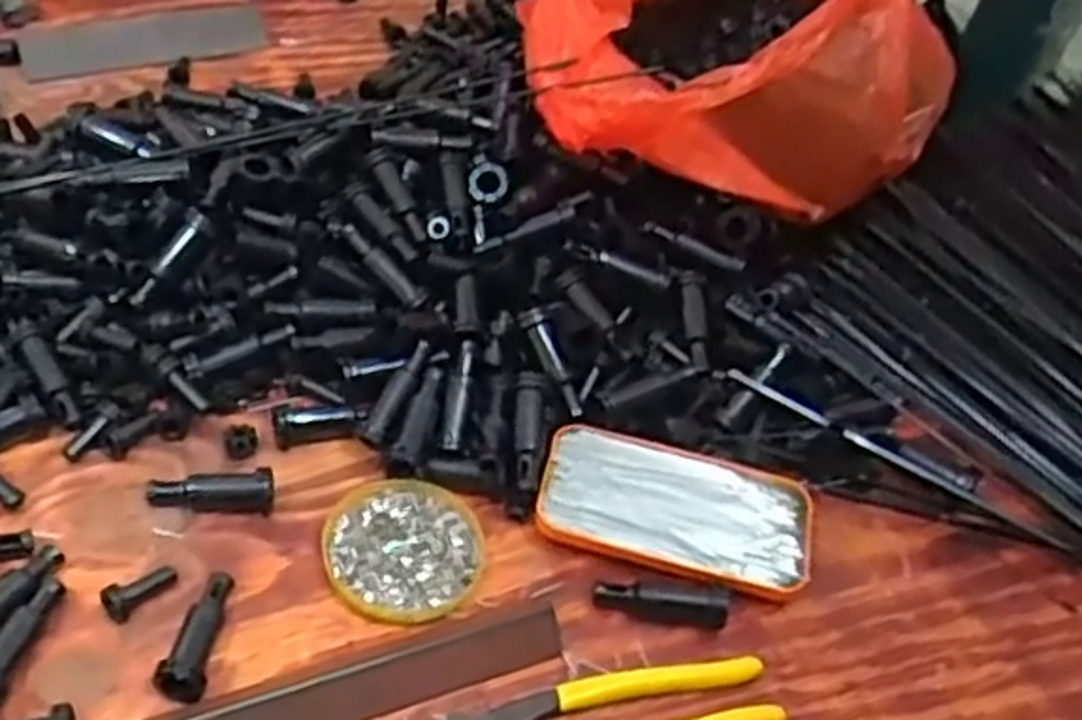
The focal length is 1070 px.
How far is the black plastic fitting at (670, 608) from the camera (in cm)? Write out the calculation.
Edges: (592, 594), (730, 611)
Real size ≈ 7.1 cm
Size in the image = √((730 − 592)² + (611 − 594)²) = 139 px
Depth = focal length × real size ÷ size in the image = 1070 × 7.1 ÷ 139 = 54.7 cm
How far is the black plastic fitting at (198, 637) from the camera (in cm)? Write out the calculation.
Edges: (216, 572), (179, 704)
Real size ≈ 6.6 cm
Size in the image = √((216 − 179)² + (704 − 572)²) = 137 px
Depth = focal length × real size ÷ size in the image = 1070 × 6.6 ÷ 137 = 51.5 cm
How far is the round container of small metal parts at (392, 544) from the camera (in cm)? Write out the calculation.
Edges: (320, 554), (484, 555)
Real size ≈ 8.6 cm
Size in the image = √((484 − 320)² + (555 − 554)²) = 164 px
Depth = focal length × real size ÷ size in the image = 1070 × 8.6 ÷ 164 = 56.1 cm
